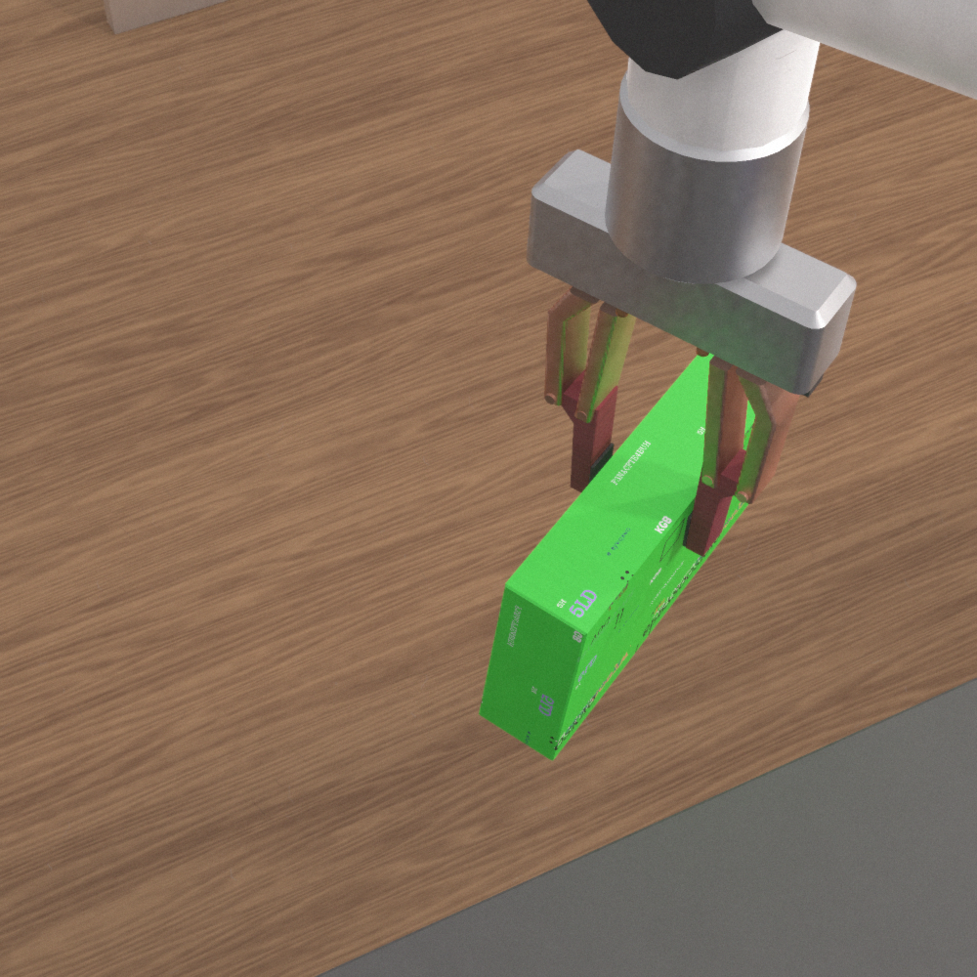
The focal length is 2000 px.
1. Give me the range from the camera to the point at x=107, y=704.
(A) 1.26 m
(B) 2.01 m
B
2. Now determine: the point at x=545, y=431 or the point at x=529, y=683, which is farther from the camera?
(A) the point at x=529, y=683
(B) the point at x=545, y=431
B
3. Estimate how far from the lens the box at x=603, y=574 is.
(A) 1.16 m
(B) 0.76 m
B
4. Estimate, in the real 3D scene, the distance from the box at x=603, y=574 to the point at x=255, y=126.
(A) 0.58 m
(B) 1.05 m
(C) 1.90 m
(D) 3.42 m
C
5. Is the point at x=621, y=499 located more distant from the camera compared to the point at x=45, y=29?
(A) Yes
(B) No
B
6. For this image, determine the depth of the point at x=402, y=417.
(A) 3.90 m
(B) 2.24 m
B
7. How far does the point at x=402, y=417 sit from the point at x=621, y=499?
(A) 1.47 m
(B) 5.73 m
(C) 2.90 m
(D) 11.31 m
A
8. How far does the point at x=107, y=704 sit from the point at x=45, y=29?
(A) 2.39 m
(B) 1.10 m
B
